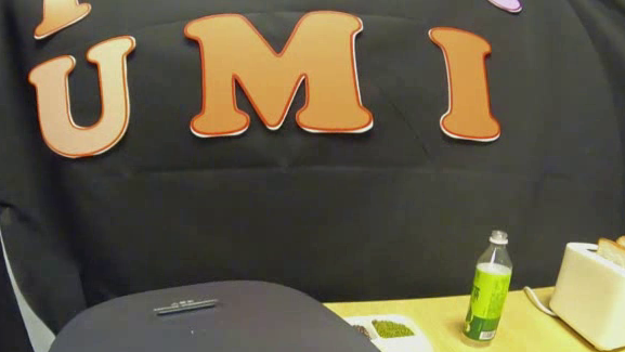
Distance of the green bottle at [489, 288] relative to the divided dish at [395, 335]? Give it in mm. Leave out the unit. -> 182
Is it the green bottle at [489, 288] or point [236, 148] that's closer to the camera? -> green bottle at [489, 288]
Which of the two, the divided dish at [395, 335] or point [31, 166], is further from the camera? -> point [31, 166]
Is it more than 2000 millimeters from the camera to point [169, 33]? True or false? -> false
What's the distance from my viewpoint to point [301, 238]? Give it in mm. Leave out the unit. -> 729
